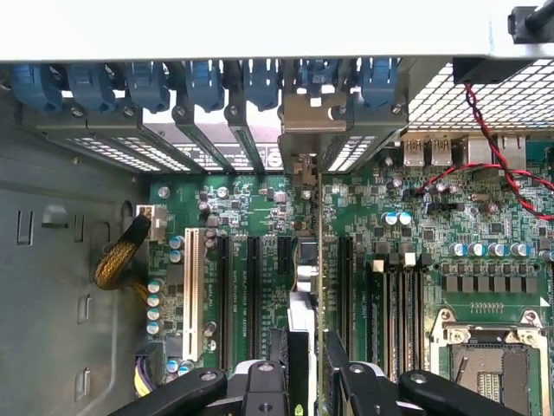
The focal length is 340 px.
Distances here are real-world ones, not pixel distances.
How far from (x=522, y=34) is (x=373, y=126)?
0.170 feet

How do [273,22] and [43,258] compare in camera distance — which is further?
[43,258]

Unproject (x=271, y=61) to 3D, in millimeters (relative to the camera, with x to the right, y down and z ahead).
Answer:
(-2, -51, 115)

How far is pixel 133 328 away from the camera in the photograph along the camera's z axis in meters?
0.229

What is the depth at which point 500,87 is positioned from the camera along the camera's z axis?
141 mm

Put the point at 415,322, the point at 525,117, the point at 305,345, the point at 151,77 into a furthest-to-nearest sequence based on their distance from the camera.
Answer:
the point at 415,322 → the point at 525,117 → the point at 305,345 → the point at 151,77

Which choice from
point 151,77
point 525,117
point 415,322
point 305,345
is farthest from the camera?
point 415,322

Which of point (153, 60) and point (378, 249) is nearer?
point (153, 60)

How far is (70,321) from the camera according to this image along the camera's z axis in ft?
0.545

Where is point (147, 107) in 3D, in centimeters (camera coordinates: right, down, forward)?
(-4.7, -3.8, 12.3)

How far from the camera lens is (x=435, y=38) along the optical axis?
3.39 inches

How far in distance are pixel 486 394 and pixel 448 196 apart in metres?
0.134

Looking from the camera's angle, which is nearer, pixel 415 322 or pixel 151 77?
pixel 151 77

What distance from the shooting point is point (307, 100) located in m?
0.129

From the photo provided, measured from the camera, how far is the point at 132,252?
174 millimetres

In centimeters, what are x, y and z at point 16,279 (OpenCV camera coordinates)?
(-10.2, 2.7, 13.3)

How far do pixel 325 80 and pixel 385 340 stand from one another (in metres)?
0.176

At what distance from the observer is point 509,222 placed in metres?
0.230

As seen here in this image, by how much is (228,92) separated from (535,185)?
0.732 feet

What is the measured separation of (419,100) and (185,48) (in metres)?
0.114

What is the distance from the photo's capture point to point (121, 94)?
129mm

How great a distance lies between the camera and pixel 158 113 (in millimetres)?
130

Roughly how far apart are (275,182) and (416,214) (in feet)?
0.325
